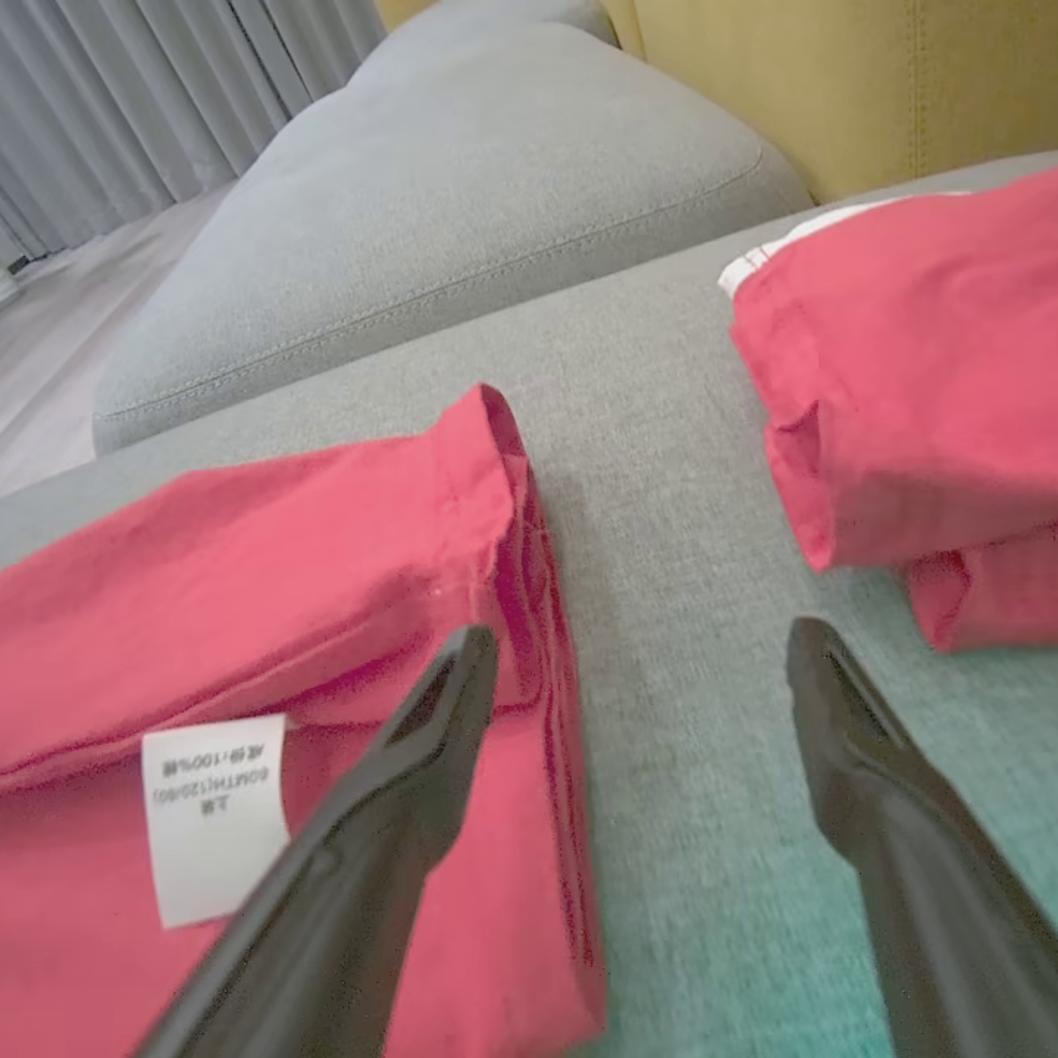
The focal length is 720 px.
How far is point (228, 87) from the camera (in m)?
2.885
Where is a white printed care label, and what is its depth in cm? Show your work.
Position in the image: (209, 766)
Endpoints: (149, 828), (283, 815)
Span in pixels = sqrt((283 - 149)^2 + (828 - 815)^2) = 135 px
True span ≈ 2.4 cm
Depth = focal length * true span / span in pixels = 720 * 2.4 / 135 = 12.8 cm
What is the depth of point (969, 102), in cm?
39.3
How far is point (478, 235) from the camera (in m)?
0.481
